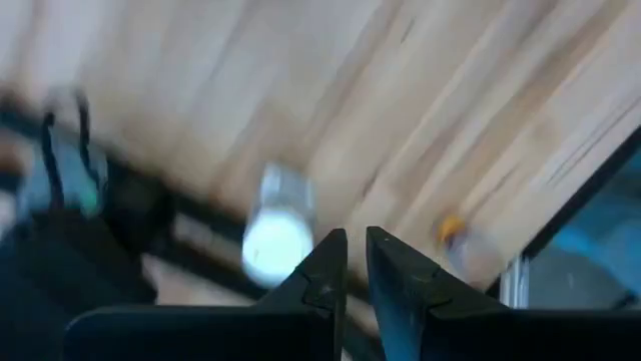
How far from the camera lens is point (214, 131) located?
283 mm

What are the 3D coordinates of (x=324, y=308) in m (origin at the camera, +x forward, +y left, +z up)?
(0.057, 0.000, -0.022)

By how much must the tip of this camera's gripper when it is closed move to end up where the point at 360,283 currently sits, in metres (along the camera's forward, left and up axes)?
(0.238, -0.030, -0.088)

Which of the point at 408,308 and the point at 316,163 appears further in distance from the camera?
the point at 316,163

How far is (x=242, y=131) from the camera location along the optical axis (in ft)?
0.935

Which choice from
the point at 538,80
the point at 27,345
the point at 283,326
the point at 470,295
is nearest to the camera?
the point at 283,326

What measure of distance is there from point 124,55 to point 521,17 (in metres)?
0.324

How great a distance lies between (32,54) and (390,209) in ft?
1.076

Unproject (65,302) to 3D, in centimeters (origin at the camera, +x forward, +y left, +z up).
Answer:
(14.3, 11.4, -5.3)

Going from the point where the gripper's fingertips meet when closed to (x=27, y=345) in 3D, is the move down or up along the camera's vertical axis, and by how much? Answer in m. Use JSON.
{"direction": "down", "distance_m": 0.049}

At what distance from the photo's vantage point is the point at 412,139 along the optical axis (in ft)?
0.981

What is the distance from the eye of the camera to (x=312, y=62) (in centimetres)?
26.7

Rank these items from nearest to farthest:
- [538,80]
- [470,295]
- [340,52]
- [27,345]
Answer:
[470,295] < [27,345] < [340,52] < [538,80]

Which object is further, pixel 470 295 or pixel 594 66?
pixel 594 66

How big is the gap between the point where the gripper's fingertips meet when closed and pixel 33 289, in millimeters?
136

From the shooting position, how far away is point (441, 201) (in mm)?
326

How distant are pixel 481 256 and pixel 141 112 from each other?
36.6 cm

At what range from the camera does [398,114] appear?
11.39 inches

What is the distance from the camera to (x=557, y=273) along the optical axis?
1.222 feet

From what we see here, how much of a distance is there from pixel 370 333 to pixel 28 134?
376mm

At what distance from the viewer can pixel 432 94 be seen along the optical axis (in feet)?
0.933

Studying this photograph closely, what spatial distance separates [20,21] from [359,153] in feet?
0.928

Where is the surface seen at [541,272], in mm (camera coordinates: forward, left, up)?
(366, -249, -101)

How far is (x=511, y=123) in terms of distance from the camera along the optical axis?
30.0 cm

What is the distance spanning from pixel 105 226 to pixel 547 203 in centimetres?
38.8

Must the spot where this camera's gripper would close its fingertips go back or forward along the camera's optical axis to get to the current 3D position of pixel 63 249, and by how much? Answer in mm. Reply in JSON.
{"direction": "forward", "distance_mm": 38}

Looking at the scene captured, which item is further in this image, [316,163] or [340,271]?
[316,163]
